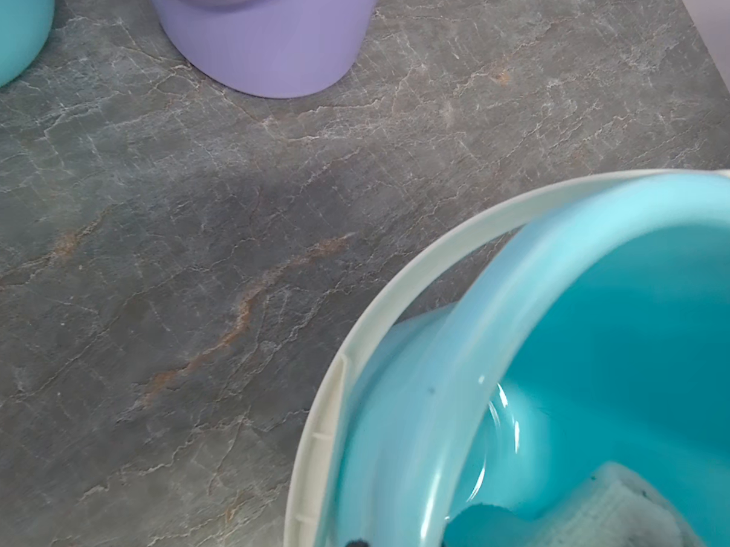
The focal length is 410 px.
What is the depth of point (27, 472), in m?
0.227
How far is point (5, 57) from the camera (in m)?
0.245
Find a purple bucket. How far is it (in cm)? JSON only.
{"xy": [271, 32], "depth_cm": 25.0}
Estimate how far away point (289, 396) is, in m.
0.273
